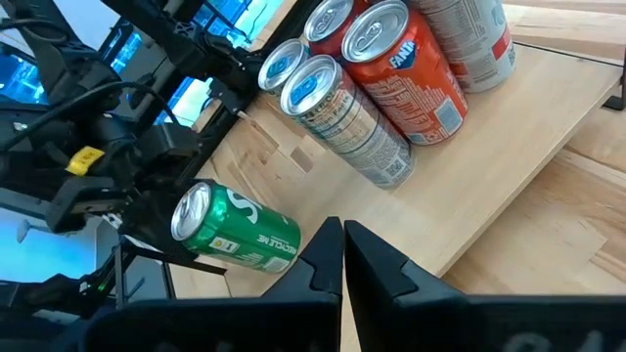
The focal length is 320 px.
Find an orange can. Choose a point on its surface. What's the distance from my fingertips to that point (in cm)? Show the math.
Where the fingertips would meet: at (349, 230), depth ≈ 10.9 cm
Orange can: at (396, 65), depth ≈ 21.9 cm
Ahead = object depth − fingertip depth = 21.9 − 10.9 = 11.0 cm
Right of the fingertips ≈ 4.3 cm
Down from the fingertips ≈ -9.6 cm
Total distance = √(ahead² + right² + down²) = √(11.0² + 4.3² + (-9.6)²) = 15.2 cm
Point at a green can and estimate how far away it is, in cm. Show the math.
Position in the image: (229, 229)
Edge pixels: (223, 259), (251, 200)
Size in the image = √((251 − 223)² + (259 − 200)²) = 65 px
Actual size ≈ 6.1 cm
Distance = focal length × actual size ÷ size in the image = 320 × 6.1 ÷ 65 = 30.0 cm
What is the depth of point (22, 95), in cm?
269.4
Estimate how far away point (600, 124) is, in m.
0.261
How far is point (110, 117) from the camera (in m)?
0.369
